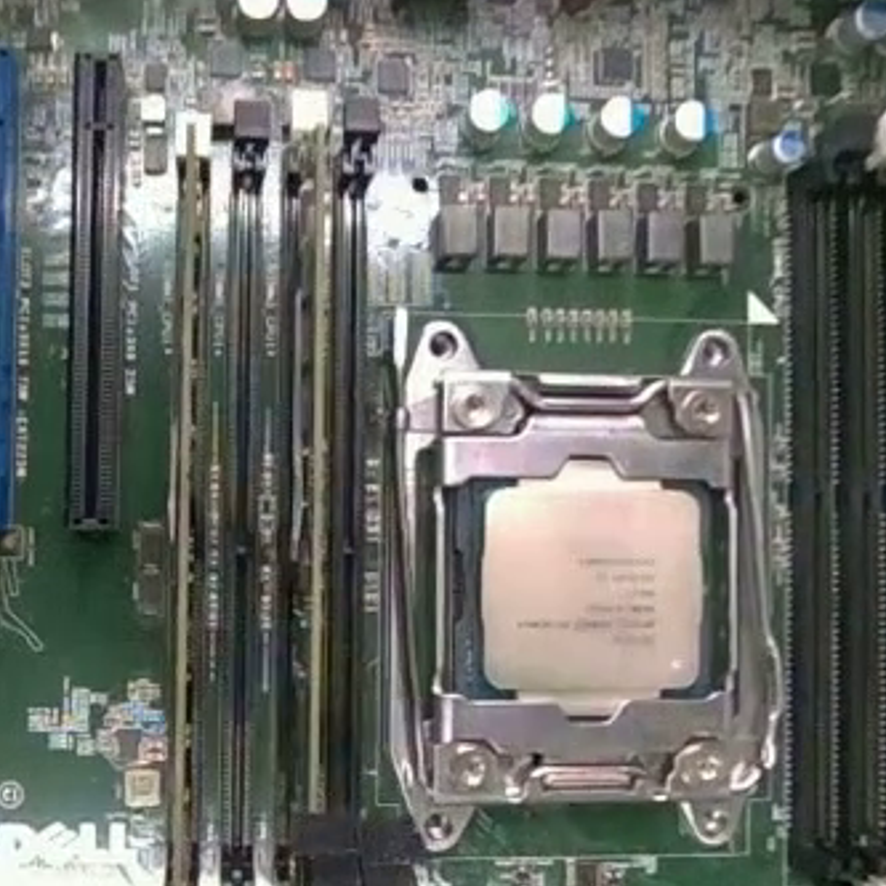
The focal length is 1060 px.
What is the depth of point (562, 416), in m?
0.206
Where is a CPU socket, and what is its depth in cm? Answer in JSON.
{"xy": [578, 578], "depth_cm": 20.2}
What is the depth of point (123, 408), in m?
0.204
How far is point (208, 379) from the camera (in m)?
0.205
